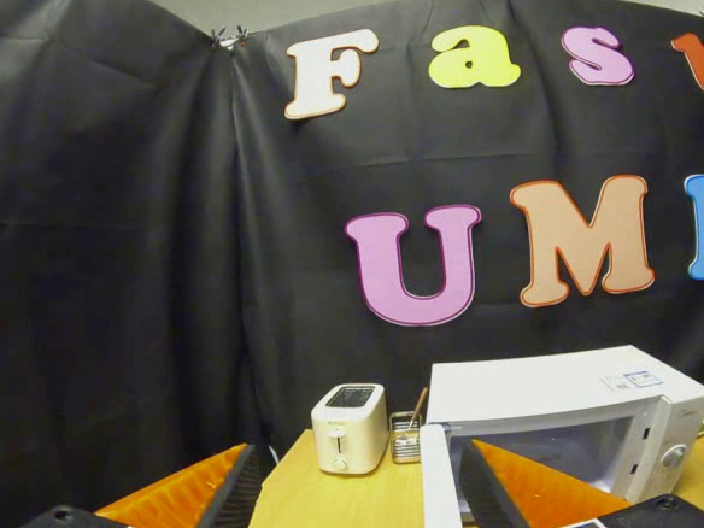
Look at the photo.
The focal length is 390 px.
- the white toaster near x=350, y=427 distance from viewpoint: 24 inches.
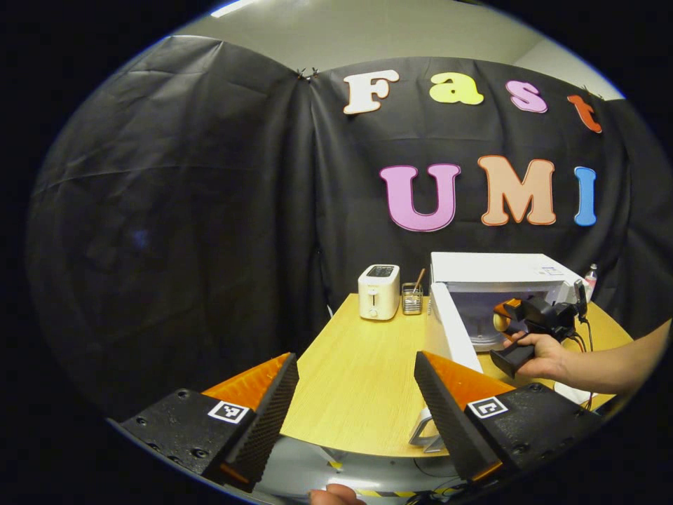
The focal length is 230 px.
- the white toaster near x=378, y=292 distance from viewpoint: 26 inches.
